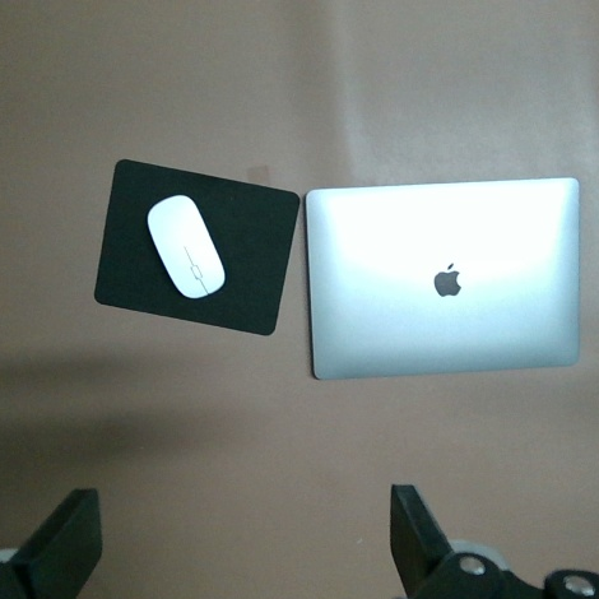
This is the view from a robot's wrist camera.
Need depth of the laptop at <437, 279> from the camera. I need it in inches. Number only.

21.6

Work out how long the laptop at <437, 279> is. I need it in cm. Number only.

30.1

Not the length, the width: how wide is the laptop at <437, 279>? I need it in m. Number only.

0.211

